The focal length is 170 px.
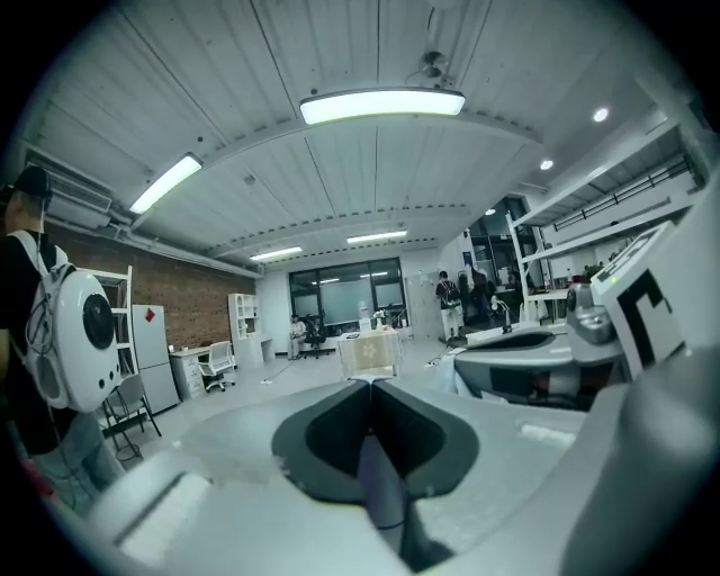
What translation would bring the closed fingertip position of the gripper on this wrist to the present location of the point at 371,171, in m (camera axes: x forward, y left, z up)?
(1.786, -0.066, 1.578)

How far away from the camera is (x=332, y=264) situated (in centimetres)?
470.1

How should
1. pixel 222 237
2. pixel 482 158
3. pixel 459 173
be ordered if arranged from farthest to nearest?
1. pixel 222 237
2. pixel 459 173
3. pixel 482 158

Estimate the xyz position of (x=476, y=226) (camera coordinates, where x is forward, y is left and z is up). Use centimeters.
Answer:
(494.4, -373.9, 218.0)

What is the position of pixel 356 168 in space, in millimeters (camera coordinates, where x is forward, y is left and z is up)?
(1810, 122, 1509)

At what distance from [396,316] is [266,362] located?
3.691m

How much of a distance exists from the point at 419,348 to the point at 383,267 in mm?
2365

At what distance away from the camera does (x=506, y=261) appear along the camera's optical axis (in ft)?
15.652

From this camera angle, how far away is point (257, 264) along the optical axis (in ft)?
14.278

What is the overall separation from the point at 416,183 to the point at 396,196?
390 millimetres

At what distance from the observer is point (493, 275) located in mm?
4791

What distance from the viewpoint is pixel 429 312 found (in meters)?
4.265

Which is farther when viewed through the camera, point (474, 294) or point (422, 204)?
point (474, 294)

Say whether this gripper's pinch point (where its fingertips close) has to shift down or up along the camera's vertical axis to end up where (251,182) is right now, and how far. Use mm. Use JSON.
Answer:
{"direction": "up", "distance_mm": 1410}

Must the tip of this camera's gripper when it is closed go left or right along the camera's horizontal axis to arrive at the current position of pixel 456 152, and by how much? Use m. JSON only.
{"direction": "right", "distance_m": 1.078}

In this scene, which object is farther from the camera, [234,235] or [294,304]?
[294,304]

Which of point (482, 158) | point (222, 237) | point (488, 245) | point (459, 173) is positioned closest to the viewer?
point (482, 158)

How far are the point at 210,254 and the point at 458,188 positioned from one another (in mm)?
5072

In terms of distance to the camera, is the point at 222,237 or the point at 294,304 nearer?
the point at 222,237

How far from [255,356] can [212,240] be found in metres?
2.792

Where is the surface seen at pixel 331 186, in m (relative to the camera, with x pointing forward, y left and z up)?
(2.078, 0.474, 1.437)

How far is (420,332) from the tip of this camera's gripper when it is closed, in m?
4.503

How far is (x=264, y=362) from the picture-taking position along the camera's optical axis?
3.767 meters

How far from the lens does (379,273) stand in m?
4.709

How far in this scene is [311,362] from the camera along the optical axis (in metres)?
3.693

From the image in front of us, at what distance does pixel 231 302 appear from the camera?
3.539 meters

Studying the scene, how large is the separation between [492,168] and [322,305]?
470.3cm
